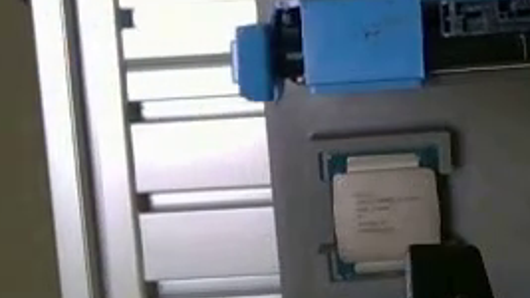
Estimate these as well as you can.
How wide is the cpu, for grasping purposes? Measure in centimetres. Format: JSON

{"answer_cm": 4.2}

